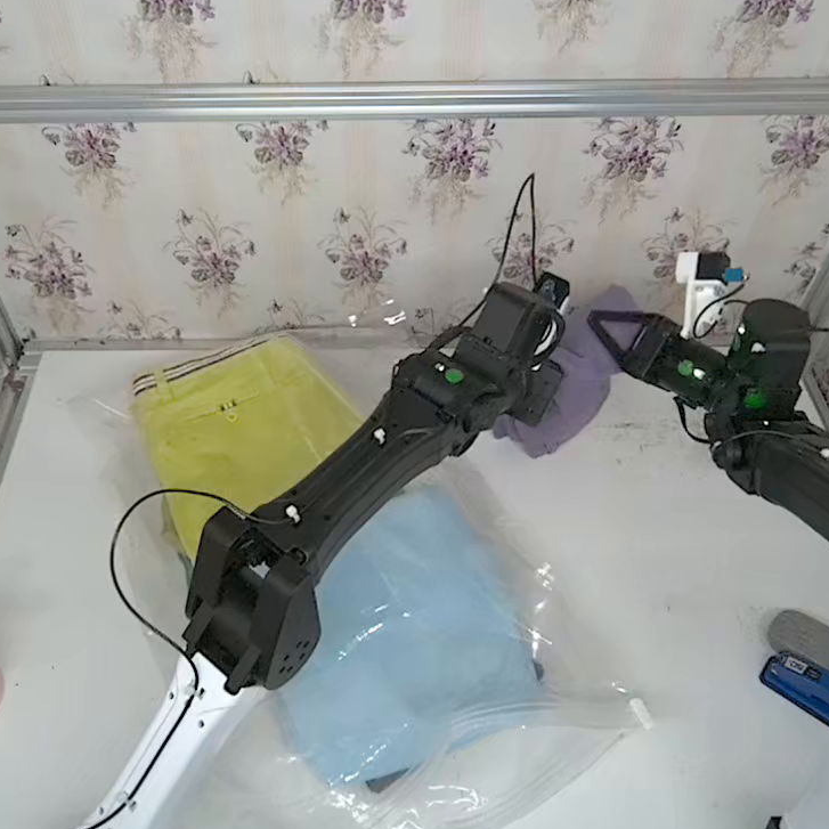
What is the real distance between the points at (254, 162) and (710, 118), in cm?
56.8
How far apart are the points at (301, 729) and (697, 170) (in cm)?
83.7
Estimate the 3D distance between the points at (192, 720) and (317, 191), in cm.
70.2
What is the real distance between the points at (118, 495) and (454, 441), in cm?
48.4
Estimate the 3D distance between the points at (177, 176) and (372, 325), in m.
0.33
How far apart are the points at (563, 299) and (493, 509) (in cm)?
29.3
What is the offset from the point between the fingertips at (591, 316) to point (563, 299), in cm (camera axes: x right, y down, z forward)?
-4.4, -0.9, -6.6
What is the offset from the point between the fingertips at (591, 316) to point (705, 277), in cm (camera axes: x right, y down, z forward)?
9.8, -3.0, -6.9
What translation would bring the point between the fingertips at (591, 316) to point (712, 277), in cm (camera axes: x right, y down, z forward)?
10.2, -2.9, -7.5
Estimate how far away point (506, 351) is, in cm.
73.9
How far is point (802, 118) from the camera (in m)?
1.02
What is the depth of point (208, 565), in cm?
62.0
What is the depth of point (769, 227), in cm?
113.4
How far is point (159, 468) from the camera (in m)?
1.01
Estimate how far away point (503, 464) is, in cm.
110.5
